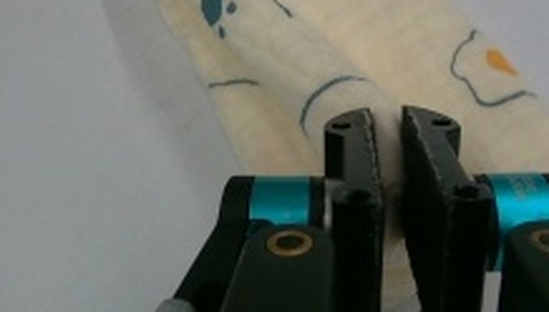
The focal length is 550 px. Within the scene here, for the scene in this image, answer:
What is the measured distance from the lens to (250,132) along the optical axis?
15.1 cm

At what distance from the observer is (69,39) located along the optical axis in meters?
0.215

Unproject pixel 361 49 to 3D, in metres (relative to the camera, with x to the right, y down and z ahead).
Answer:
(0.024, -0.030, 0.149)

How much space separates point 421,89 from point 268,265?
8.8 cm

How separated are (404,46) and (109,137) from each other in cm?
9.7

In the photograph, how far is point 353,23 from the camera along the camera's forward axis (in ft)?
0.507

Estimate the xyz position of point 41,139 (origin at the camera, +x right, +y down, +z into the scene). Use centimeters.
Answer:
(-7.8, -0.6, 19.2)

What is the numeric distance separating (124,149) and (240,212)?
0.103m

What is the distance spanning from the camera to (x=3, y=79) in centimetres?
21.7

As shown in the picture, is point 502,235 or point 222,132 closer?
point 502,235

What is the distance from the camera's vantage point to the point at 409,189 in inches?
3.75

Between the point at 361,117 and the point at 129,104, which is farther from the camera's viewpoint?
the point at 129,104

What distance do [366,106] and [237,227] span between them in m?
0.043

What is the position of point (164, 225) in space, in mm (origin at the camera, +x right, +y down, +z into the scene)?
(-30, 19, 157)

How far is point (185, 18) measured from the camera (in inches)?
7.38

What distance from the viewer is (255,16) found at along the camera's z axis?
5.74 inches

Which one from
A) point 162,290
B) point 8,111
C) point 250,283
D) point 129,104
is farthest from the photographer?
point 8,111

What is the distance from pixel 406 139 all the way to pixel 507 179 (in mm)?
22

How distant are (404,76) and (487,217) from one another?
0.075 metres

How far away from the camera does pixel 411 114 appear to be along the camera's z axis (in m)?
0.100

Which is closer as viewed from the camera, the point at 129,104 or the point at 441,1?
the point at 441,1

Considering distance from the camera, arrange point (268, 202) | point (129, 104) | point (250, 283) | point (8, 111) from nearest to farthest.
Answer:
1. point (250, 283)
2. point (268, 202)
3. point (129, 104)
4. point (8, 111)

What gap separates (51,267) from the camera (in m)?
0.164
